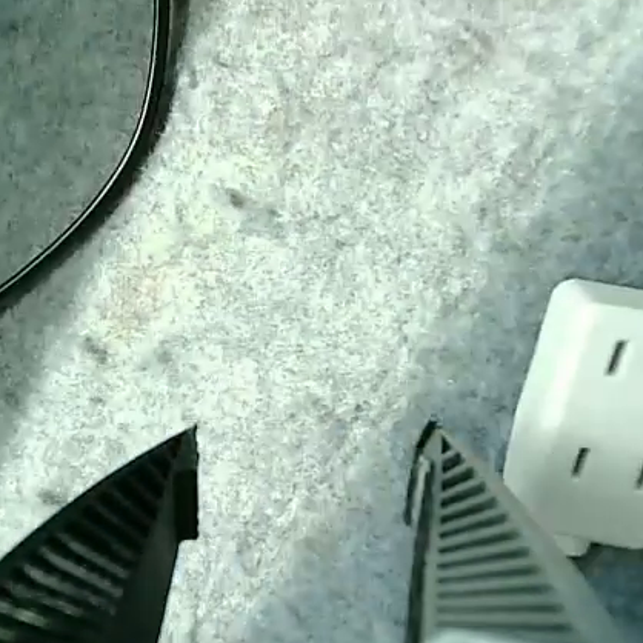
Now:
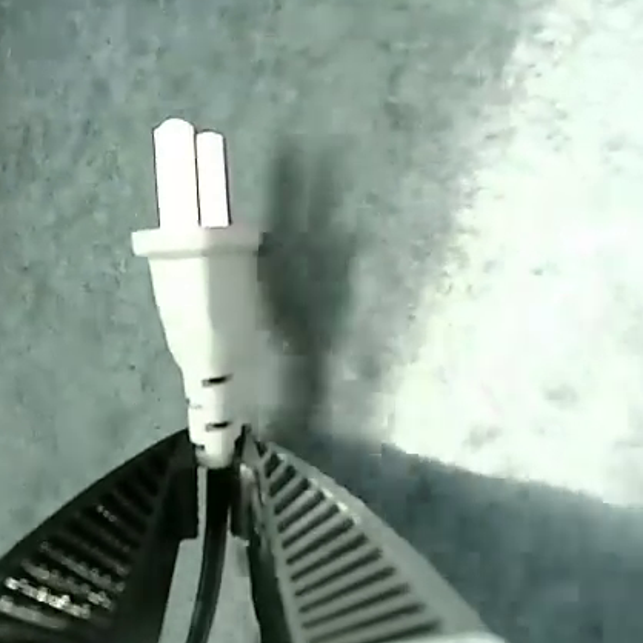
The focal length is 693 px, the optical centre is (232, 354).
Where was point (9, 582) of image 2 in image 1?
on the gripper
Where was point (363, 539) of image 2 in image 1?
on the gripper
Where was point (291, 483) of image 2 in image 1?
on the gripper
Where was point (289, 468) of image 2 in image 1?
on the gripper
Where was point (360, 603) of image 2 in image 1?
on the gripper
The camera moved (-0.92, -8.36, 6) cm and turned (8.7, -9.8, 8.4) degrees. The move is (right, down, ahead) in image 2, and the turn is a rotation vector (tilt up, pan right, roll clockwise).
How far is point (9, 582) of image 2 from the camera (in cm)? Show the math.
In image 1: it moves with the camera, so can't triangulate
Depth by eye ≈ 9.0 cm
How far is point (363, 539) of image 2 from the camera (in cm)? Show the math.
In image 1: it moves with the camera, so can't triangulate
Depth by eye ≈ 9.7 cm
